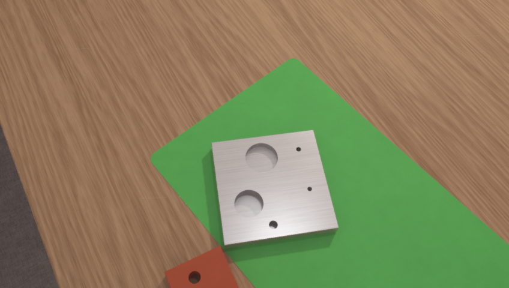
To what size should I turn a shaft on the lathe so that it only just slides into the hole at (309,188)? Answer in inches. 0.2
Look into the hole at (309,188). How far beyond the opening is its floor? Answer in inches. 0.3
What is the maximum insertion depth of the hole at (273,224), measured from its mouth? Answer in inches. 0.5
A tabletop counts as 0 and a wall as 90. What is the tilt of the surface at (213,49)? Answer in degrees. 0
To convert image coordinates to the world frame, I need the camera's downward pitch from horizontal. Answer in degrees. 62
